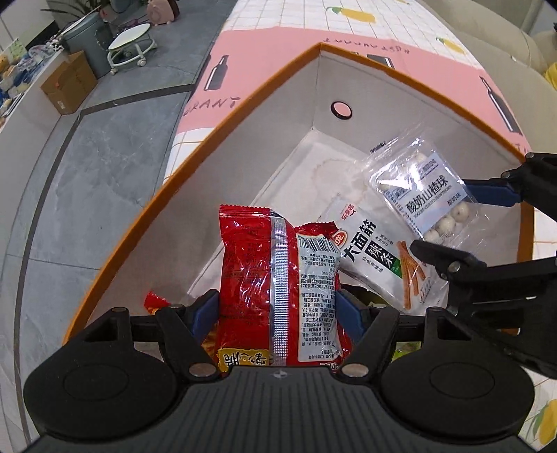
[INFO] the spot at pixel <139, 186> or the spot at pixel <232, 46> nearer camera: the spot at pixel <232, 46>
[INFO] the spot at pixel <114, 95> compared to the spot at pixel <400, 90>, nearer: the spot at pixel <400, 90>
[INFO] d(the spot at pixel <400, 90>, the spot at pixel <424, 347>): 20.2 cm
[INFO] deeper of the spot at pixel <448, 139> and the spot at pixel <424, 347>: the spot at pixel <448, 139>
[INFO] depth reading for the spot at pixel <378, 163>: 17.3 cm
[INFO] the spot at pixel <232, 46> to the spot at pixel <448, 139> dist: 39.2 cm
